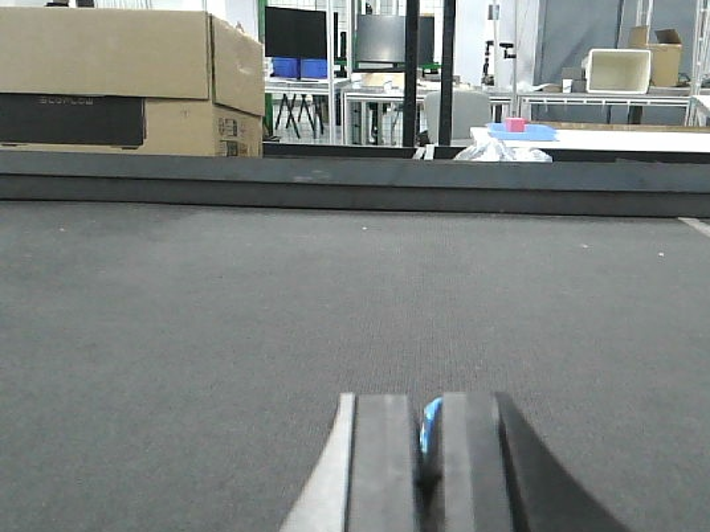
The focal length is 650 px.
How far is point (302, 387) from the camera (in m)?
0.468
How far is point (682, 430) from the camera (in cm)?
42.8
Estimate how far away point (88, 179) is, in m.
1.025
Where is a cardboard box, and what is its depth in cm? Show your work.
Pixel: (142, 81)
Endpoints: (130, 150), (133, 10)
Size in the image = √((133 - 130)² + (150 - 10)²) = 140 px
True size ≈ 20.7 cm
Distance = focal length × true size / size in the image = 650 × 20.7 / 140 = 96.1 cm
